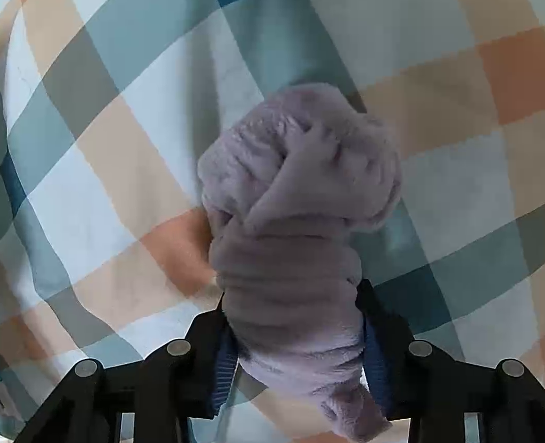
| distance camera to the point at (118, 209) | 9.9 centimetres |
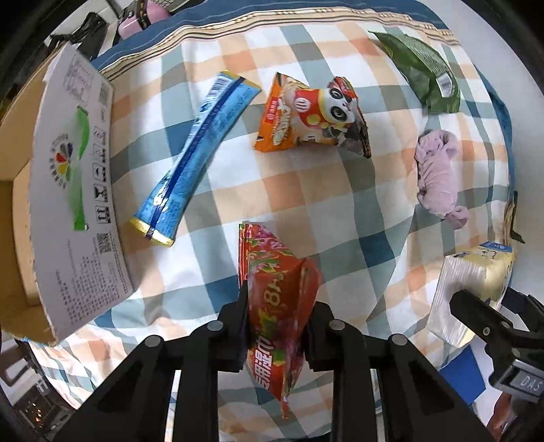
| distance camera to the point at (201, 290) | 18.6 centimetres |
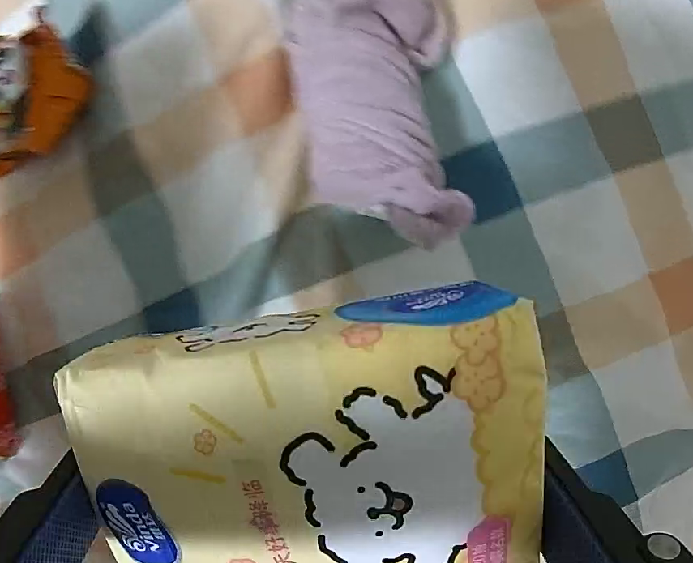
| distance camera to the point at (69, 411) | 8.2 centimetres |
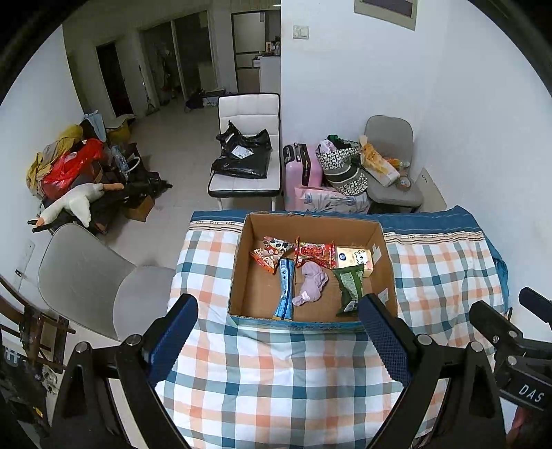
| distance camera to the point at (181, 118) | 285.9 centimetres |
